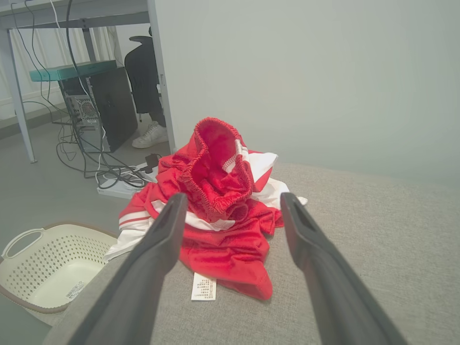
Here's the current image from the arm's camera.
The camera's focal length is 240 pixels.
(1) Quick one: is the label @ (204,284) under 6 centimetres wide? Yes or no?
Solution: Yes.
